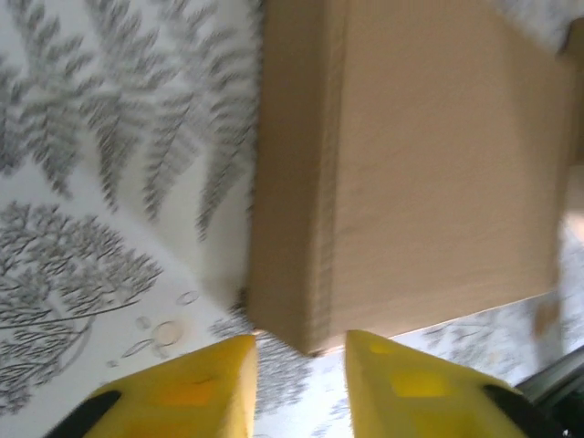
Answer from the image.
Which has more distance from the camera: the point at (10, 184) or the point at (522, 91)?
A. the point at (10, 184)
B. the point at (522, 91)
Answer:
B. the point at (522, 91)
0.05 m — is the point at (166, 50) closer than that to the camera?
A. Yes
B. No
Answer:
B. No
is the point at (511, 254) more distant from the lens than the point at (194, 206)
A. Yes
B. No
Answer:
A. Yes
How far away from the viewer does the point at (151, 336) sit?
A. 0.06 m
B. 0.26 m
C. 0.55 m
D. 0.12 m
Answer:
D. 0.12 m
